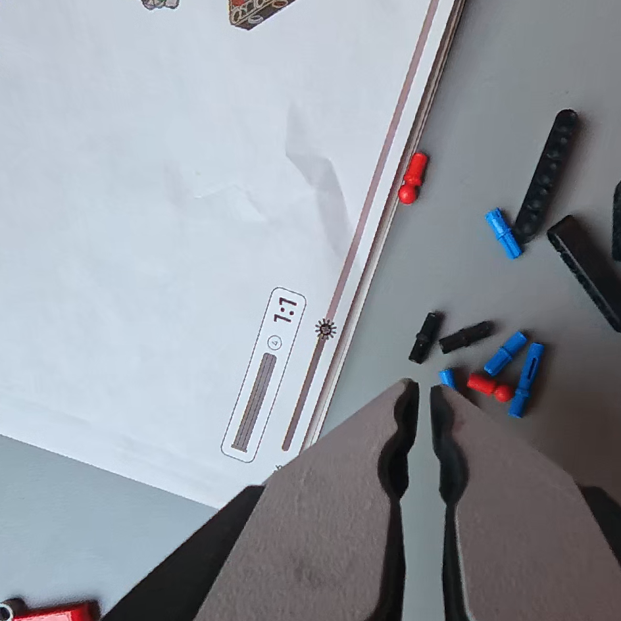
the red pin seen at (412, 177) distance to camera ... 17.4 cm.
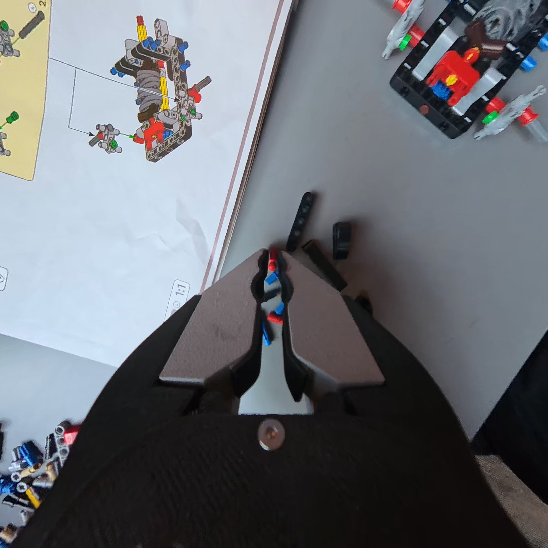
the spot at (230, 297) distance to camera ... 9.5 cm.
